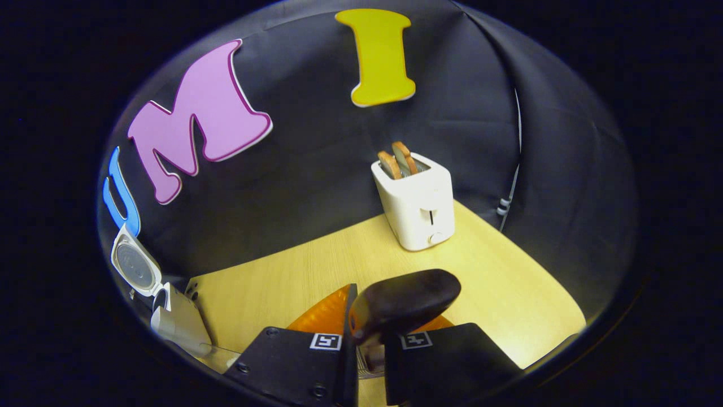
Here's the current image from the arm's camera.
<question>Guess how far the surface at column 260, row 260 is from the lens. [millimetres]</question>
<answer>481 millimetres.</answer>
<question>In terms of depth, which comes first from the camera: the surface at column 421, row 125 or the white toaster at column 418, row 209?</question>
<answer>The white toaster at column 418, row 209.</answer>
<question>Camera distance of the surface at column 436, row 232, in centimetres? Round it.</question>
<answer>32 centimetres.</answer>
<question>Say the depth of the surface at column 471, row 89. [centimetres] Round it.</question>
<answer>30 centimetres.</answer>
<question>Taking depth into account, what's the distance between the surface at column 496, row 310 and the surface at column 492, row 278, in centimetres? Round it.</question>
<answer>7 centimetres.</answer>
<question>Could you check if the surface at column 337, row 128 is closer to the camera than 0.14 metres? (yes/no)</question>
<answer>No.</answer>
